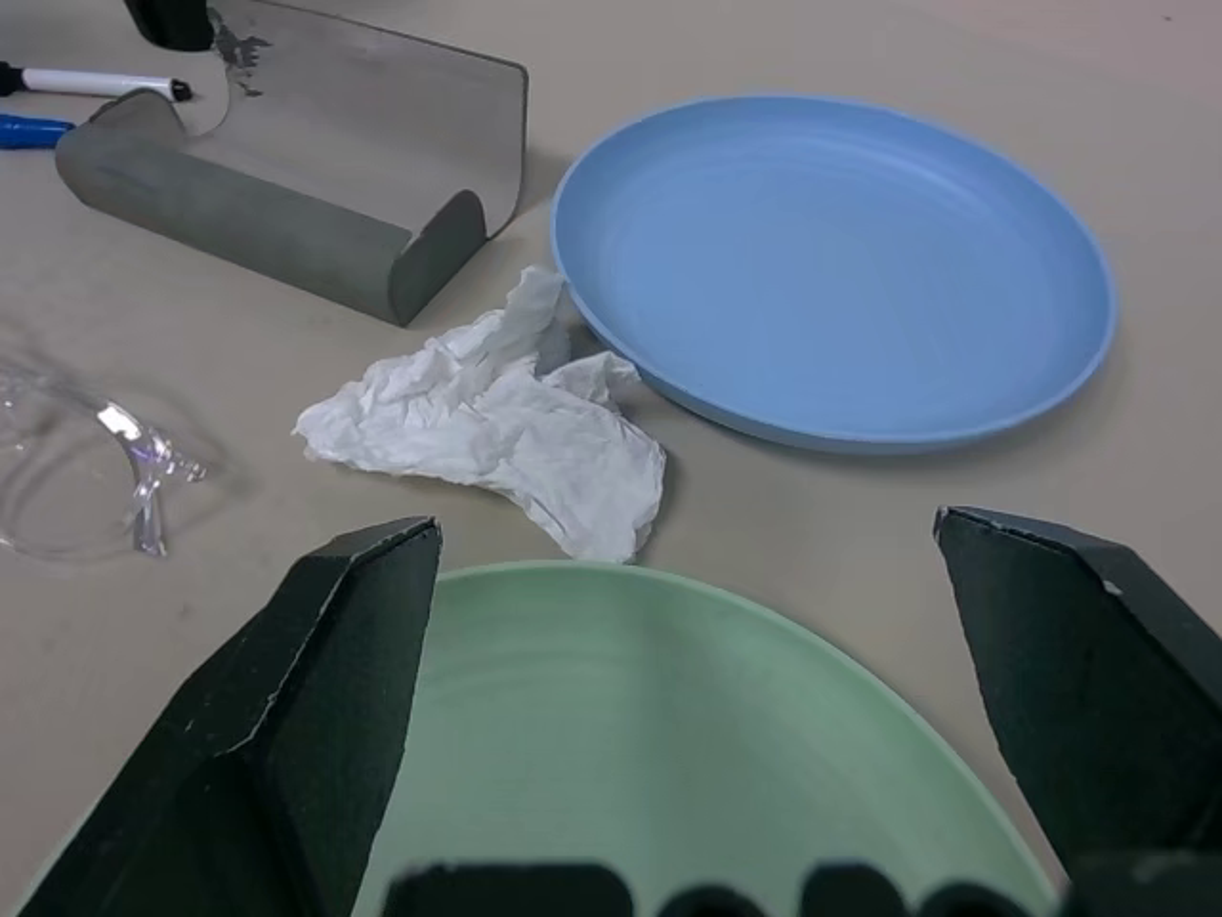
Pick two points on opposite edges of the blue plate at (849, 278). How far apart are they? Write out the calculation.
True size ≈ 17.9 cm
Opposite edges: (553, 239), (1115, 314)
Size in pixels = sqrt((1115 - 553)^2 + (314 - 239)^2) = 567 px
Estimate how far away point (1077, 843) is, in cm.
7.2
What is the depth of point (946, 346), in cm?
24.0
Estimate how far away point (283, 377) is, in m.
0.225
